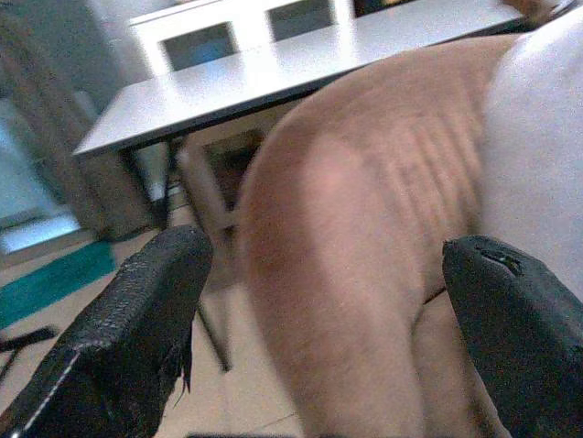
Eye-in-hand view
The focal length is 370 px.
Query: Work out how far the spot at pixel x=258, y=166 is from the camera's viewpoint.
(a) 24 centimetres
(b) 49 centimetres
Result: (b) 49 centimetres
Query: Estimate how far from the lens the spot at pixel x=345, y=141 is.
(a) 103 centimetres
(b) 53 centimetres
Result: (b) 53 centimetres
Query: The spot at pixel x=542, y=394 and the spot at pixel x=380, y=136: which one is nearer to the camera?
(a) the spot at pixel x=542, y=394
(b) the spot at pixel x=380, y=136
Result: (a) the spot at pixel x=542, y=394
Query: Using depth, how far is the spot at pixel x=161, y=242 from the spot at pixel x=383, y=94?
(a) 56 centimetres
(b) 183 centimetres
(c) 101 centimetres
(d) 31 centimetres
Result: (a) 56 centimetres
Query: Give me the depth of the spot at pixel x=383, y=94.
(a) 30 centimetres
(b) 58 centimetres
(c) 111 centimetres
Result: (b) 58 centimetres
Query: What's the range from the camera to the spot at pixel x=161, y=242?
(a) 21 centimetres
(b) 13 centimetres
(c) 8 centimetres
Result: (c) 8 centimetres
